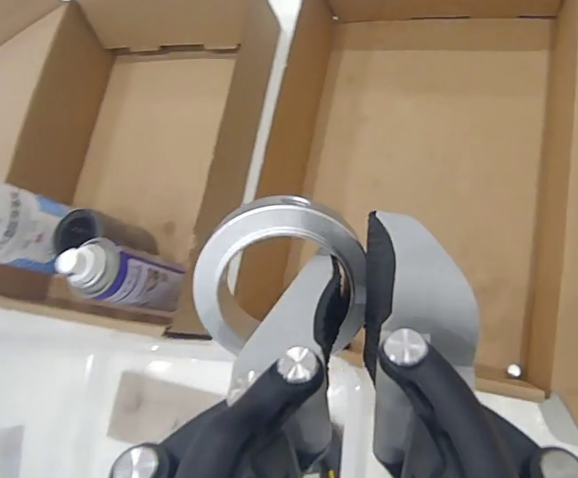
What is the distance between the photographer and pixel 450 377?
0.078 meters

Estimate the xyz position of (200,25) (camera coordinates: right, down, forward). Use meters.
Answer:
(-0.085, -0.209, 0.438)

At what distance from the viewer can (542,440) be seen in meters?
0.267

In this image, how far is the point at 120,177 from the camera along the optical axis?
46.9 centimetres

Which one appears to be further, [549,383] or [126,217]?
[126,217]

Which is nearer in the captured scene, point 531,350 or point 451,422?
point 451,422

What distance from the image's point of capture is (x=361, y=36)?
40.4cm

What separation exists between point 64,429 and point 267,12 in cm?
43.3

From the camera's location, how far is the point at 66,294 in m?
0.459

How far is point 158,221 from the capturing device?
1.429ft

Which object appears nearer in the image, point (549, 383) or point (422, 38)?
point (549, 383)

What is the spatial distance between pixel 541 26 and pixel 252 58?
0.254m

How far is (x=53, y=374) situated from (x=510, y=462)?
466mm

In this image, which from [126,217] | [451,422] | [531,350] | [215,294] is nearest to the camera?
[451,422]

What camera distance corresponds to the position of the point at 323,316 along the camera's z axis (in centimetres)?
10.8

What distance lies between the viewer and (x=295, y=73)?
36.2cm

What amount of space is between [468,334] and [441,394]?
2.2cm

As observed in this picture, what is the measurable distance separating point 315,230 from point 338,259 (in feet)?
0.036

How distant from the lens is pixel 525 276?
0.296 m

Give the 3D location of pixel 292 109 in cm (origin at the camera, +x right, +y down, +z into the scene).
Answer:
(0.4, -10.7, 36.1)

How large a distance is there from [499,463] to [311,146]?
353mm

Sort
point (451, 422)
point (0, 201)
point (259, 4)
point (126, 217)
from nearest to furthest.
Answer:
point (451, 422), point (0, 201), point (259, 4), point (126, 217)

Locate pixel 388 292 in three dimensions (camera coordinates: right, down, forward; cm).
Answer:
(2.5, 1.3, 10.4)
